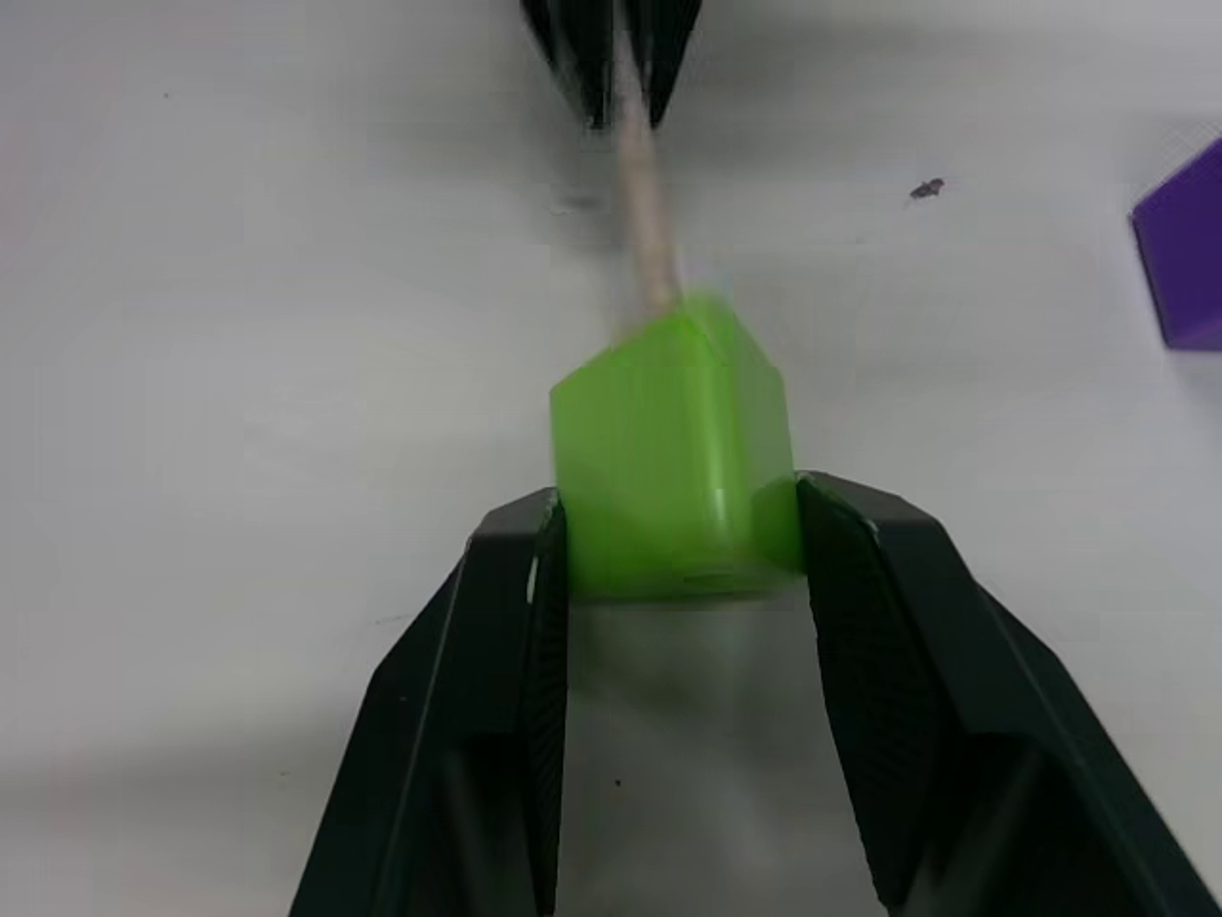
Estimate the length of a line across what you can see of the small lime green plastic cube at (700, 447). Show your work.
Physical span ~ 2.9 cm
Opposite edges: (555, 463), (788, 438)
Span in the image = sqrt((788 - 555)**2 + (463 - 438)**2) = 234 px
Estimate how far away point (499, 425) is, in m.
0.10
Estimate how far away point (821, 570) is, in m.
0.09
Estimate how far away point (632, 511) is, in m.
0.08
